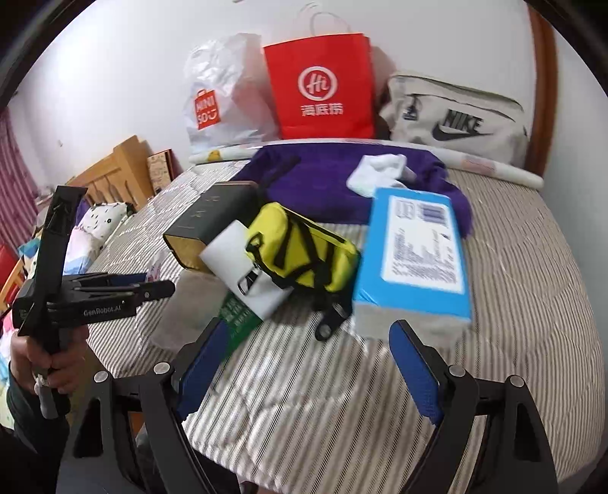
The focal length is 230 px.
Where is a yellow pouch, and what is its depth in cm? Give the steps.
Position in the image: (290, 247)
Edge pixels: (248, 228), (348, 281)
Apparent size = √((348 − 248)² + (281 − 228)²) = 113 px
Physical size ≈ 10.1 cm
Distance = focal length × physical size ÷ apparent size = 230 × 10.1 ÷ 113 = 20.6 cm
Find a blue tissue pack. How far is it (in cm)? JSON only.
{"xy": [412, 275], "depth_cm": 16.0}
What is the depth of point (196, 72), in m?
0.40
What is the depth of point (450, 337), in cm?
15.3
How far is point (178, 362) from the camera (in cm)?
7.2
